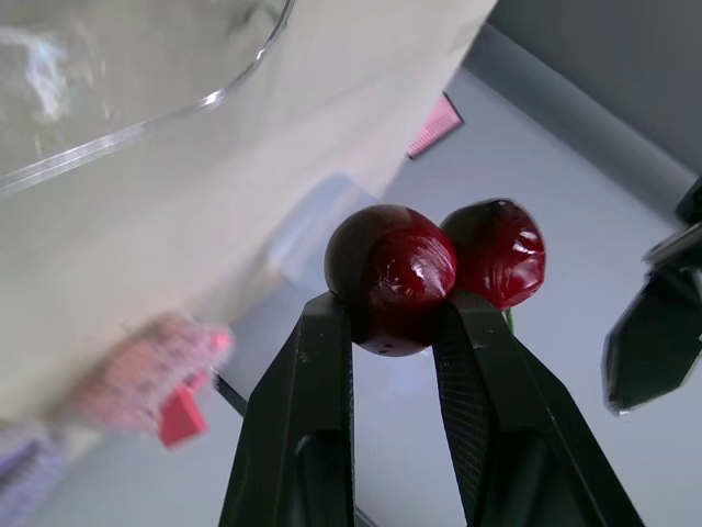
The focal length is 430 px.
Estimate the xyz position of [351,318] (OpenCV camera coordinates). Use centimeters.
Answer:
(0.0, 1.1, 9.0)

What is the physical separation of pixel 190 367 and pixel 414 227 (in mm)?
348

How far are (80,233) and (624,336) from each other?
281 mm

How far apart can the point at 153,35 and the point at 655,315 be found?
250mm

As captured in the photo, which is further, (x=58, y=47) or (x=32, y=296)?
(x=32, y=296)

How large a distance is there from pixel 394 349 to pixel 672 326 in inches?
5.54

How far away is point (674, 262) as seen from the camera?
7.21 inches

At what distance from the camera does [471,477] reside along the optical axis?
68mm

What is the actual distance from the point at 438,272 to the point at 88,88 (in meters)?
0.18

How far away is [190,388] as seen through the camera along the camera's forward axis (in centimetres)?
38.8

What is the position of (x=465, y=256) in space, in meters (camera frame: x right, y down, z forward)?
(0.026, -0.002, 0.100)

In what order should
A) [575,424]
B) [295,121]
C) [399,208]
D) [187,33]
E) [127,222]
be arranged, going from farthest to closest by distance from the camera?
[295,121]
[127,222]
[187,33]
[399,208]
[575,424]

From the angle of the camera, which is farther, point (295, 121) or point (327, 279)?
point (295, 121)

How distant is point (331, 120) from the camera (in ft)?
1.39

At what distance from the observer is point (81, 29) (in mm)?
167

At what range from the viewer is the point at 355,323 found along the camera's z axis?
0.09 metres

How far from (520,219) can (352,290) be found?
0.150 feet

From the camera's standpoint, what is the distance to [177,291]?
16.35 inches

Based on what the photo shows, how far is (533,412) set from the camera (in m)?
0.06

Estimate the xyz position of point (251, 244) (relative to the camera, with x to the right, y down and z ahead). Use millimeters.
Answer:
(-116, -26, 492)

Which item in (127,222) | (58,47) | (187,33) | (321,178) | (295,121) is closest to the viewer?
(58,47)

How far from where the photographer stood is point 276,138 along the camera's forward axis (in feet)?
1.19
